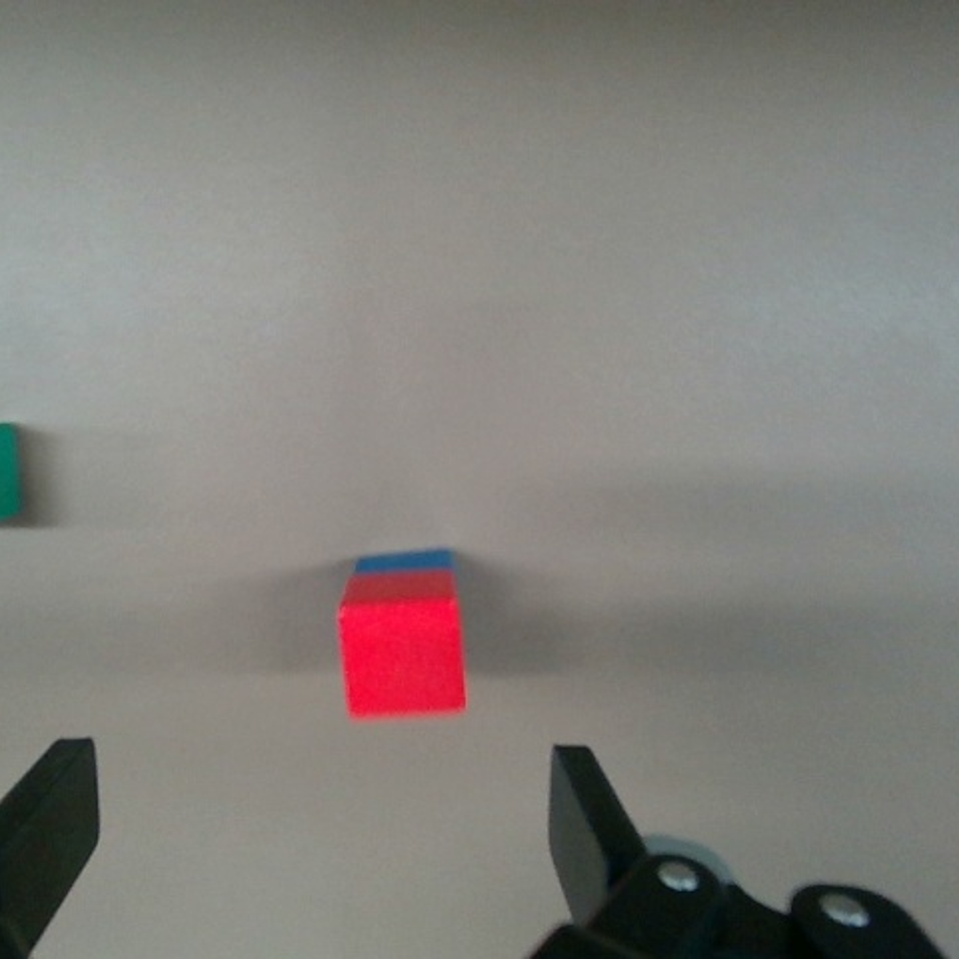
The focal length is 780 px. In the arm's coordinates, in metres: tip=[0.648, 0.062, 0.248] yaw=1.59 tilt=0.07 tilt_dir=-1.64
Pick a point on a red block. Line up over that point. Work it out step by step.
Red block: pixel (398, 618)
Where the gripper would land: (389, 545)
Offset right in the image ≈ 0.009 m
Offset up in the image ≈ -0.011 m
Image right, in the arm's axes = (cos(yaw), sin(yaw)) = (cos(1.59), sin(1.59)) = (-0.019, 1.000)
Image up, in the arm's axes = (-sin(yaw), cos(yaw)) = (-1.000, -0.019)
Move = offset right × image right + offset up × image up = 0.009 × (-0.019, 1.000) + (-0.011) × (-1.000, -0.019) = (0.011, 0.009) m
New position = tip + move = (0.648, 0.062) + (0.011, 0.009) = (0.659, 0.071) m
Distance to move = √(0.011² + 0.009²) = 0.014 m
Lined up already (within 0.02 m)? 0.014 < 0.02, so yes
